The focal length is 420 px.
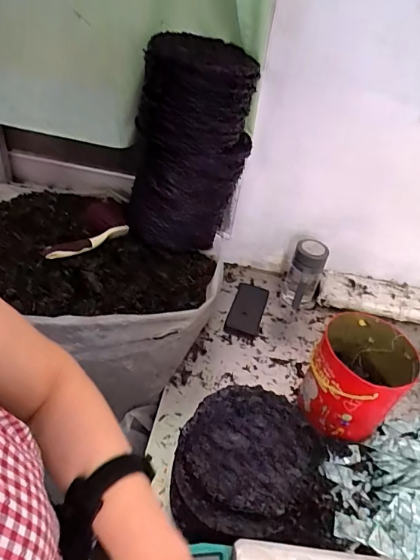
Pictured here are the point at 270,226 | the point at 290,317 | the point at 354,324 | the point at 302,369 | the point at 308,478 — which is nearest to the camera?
the point at 308,478

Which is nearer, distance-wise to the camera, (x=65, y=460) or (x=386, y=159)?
(x=65, y=460)

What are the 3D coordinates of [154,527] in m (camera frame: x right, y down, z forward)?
(-0.044, 0.198, 0.339)

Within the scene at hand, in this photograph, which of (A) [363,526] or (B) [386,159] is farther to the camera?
(B) [386,159]

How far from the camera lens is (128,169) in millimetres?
1057

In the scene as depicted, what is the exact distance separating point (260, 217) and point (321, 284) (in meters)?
0.23

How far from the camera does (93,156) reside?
1073 millimetres

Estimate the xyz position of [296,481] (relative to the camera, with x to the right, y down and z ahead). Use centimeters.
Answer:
(12.7, 29.7, 62.6)

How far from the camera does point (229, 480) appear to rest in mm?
615

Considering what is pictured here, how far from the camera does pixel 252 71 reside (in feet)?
2.40

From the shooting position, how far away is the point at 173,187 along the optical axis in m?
0.84

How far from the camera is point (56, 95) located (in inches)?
35.56

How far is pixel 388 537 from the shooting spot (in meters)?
0.65

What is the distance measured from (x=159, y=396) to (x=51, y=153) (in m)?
0.69

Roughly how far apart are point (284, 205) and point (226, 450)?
0.65 metres

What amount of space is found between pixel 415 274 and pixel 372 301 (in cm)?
14.9

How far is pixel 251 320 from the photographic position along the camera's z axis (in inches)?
38.55

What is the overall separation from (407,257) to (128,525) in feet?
3.06

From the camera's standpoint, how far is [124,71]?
0.85 meters

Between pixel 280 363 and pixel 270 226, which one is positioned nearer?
pixel 280 363

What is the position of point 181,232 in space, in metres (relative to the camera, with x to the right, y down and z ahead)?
(-0.059, -0.100, 0.885)

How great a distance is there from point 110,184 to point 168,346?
49.2 centimetres

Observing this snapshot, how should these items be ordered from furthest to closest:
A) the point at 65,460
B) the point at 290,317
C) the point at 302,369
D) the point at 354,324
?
the point at 290,317 > the point at 302,369 > the point at 354,324 > the point at 65,460
